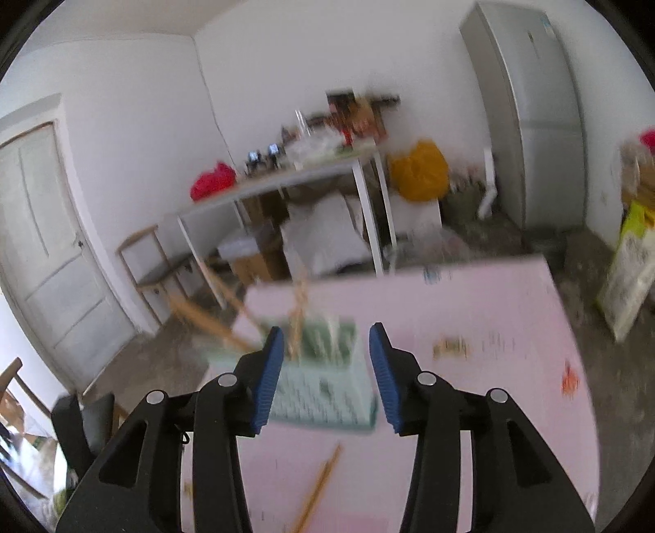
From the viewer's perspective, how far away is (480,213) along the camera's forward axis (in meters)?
1.652

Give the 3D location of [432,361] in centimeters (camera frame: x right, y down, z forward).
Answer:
(15.8, 13.3, 33.0)

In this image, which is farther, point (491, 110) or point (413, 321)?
point (491, 110)

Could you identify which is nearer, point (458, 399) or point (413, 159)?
point (458, 399)

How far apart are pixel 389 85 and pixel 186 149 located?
181.0cm

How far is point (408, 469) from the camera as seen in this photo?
0.675ft

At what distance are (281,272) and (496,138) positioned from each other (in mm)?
1855

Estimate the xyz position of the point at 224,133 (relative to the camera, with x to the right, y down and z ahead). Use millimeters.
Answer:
(-1046, -1444, 2211)

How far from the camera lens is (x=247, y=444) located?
28.3cm

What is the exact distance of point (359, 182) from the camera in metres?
0.888

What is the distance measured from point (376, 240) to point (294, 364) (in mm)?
845

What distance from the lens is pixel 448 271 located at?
0.502m

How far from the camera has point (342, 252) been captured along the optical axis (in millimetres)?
1604

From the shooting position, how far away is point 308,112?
1.868m

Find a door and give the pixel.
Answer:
(45,246)

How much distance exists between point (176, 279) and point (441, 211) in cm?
206.4

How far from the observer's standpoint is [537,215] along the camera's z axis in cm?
119.8

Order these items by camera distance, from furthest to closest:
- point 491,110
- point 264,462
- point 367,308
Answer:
point 491,110 > point 367,308 > point 264,462

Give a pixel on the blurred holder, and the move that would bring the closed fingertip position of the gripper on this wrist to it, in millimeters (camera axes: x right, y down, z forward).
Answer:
(328, 394), offset (2, 90, 110)
